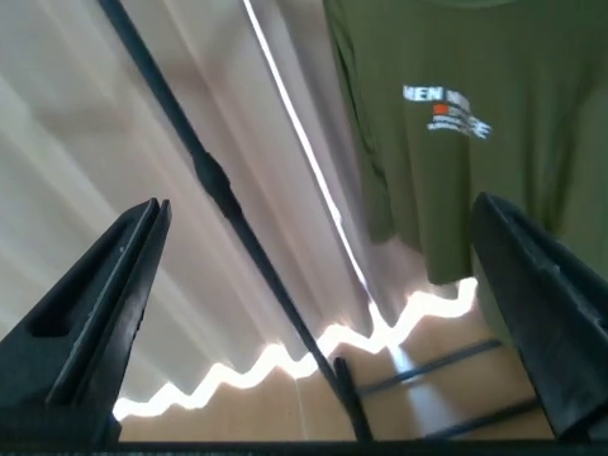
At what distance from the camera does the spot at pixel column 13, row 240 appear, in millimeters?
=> 792 mm
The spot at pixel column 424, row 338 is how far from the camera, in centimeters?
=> 113.5 cm
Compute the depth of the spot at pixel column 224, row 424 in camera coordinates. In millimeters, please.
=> 1200 mm
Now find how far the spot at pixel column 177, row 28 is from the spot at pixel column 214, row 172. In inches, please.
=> 9.9 in
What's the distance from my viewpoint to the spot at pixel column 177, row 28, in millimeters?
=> 594 mm
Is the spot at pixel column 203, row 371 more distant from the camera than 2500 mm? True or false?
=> False
